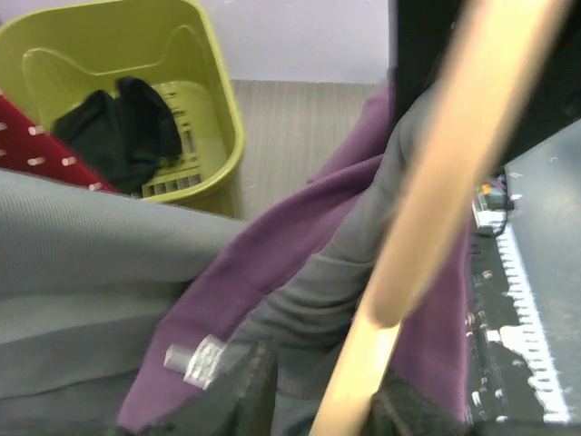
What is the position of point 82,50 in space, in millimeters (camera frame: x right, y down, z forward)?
(-301, -243, 588)

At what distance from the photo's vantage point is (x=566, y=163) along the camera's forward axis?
52.4cm

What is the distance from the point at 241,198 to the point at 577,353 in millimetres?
440

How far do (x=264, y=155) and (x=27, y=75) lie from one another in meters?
0.33

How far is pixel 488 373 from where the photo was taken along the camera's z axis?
41.5 centimetres

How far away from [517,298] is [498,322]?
40 mm

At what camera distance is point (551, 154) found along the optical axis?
53.2cm

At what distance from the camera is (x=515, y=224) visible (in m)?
0.49

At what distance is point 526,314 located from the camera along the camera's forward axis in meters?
0.44

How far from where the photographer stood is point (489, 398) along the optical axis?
0.40 m

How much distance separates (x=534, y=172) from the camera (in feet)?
1.71

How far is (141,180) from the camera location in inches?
20.03

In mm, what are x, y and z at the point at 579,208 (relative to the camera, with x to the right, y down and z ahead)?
(386, -13, 492)

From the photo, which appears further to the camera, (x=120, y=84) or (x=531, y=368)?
(x=120, y=84)

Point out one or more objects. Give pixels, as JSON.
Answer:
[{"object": "wooden hanger", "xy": [424, 209]}]

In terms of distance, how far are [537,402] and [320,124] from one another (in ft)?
1.44
